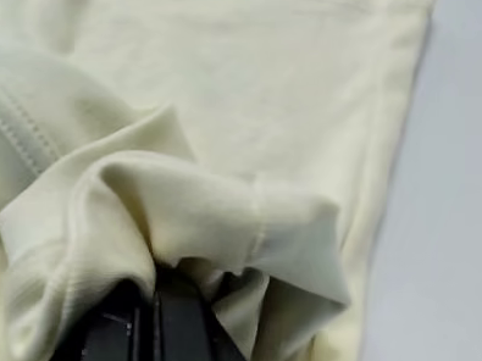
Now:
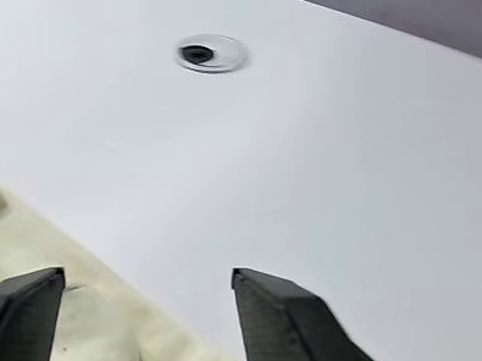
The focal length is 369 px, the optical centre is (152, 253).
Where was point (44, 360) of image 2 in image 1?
on the gripper
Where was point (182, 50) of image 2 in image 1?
out of view
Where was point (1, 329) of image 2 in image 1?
on the gripper
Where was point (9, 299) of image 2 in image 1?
on the gripper
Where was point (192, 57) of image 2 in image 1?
out of view
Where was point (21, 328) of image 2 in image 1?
on the gripper
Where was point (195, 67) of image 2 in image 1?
out of view
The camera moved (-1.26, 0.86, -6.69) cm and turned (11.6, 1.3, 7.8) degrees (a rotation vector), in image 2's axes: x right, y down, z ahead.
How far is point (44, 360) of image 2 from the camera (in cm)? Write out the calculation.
Match in image 1: it moves with the camera, so can't triangulate
Estimated depth: about 8.8 cm
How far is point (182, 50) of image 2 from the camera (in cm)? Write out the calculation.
Match in image 1: out of view, so can't triangulate
Estimated depth: about 29.8 cm
